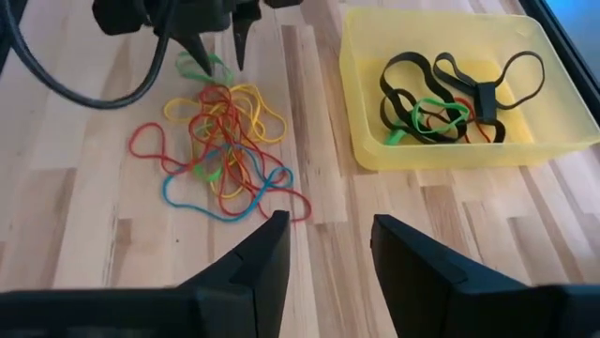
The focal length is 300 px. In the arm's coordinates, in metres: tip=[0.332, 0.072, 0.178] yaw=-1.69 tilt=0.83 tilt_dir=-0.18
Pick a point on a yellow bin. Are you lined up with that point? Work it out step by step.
Yellow bin: pixel (550, 125)
Spot straight below the gripper: (302, 282)
Error right in the image: about 0.300 m
Error up in the image: about 0.182 m
Image right, in the arm's axes = (cos(yaw), sin(yaw)) = (cos(-1.69), sin(-1.69)) = (-0.119, -0.993)
Image up, in the arm's axes = (-sin(yaw), cos(yaw)) = (0.993, -0.119)
Move = error right * image right + error up * image up = 0.300 * (-0.119, -0.993) + 0.182 * (0.993, -0.119) = (0.145, -0.320) m
Goal = tip + move = (0.332, 0.072) + (0.145, -0.320) = (0.477, -0.248) m
Distance to move = sqrt(0.145^2 + (-0.320)^2) = 0.351 m
Lined up (within 0.02 m)? 0.351 >= 0.02, so no
